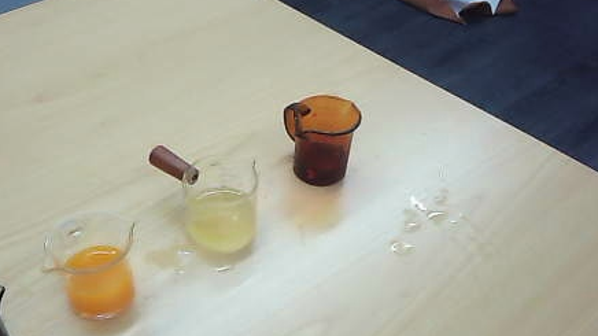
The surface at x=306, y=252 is 0cm above the tabletop.
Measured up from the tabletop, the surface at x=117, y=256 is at 4cm.
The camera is 38cm above the tabletop.
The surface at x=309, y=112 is 6cm above the tabletop.
